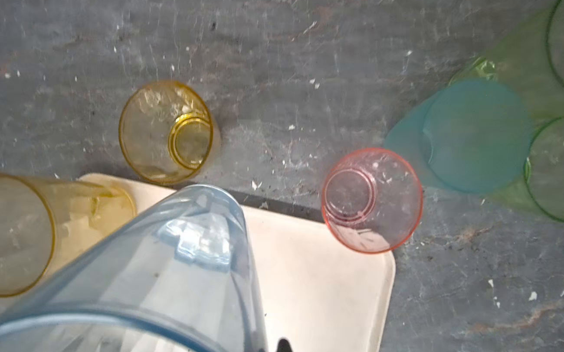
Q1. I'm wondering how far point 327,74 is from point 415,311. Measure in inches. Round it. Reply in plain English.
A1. Point 415,311 and point 327,74 are 11 inches apart.

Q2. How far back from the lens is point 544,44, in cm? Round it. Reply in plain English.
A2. Looking through the camera, point 544,44 is about 20 centimeters away.

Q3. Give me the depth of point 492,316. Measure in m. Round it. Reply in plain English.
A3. The z-distance from the camera to point 492,316 is 0.34 meters.

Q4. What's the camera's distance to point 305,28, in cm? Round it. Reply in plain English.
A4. The distance between the lens and point 305,28 is 34 centimeters.

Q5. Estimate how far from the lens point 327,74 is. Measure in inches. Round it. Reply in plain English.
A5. Looking through the camera, point 327,74 is about 13 inches away.

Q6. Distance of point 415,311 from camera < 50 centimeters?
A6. Yep.

